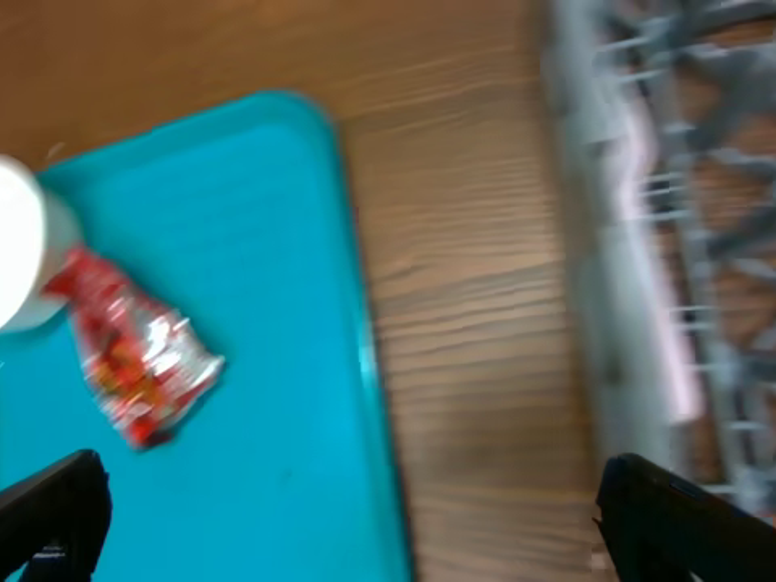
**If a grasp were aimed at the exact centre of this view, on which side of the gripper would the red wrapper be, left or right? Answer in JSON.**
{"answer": "left"}

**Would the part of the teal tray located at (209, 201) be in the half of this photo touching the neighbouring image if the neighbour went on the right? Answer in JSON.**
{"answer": "no"}

